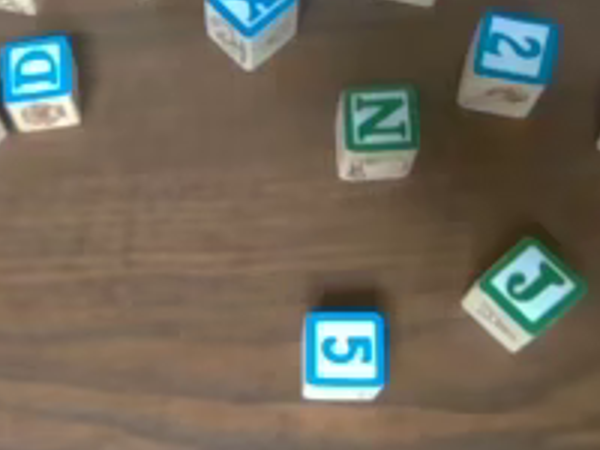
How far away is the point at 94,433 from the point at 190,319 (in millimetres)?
65

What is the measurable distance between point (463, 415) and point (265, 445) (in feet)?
0.266

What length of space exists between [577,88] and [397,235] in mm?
102

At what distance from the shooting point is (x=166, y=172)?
447mm

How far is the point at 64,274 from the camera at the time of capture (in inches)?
16.89

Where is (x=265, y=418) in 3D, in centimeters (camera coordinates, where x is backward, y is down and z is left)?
(-41.3, 8.2, 1.5)

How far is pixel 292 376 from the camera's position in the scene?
0.419 meters

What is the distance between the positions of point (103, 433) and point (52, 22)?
201mm

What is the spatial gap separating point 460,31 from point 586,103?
6.2 cm

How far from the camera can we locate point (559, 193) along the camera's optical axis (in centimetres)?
45.1

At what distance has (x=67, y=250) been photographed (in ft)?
1.421

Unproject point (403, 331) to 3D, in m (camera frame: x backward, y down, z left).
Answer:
(-0.428, 0.046, -0.041)

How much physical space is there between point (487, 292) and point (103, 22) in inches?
8.54

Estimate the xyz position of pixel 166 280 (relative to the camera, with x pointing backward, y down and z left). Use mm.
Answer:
(-430, 24, 60)

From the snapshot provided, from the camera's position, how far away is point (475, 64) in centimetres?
43.6

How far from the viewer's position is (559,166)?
17.92 inches

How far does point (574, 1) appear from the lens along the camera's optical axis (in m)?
0.481

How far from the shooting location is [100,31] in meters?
0.469
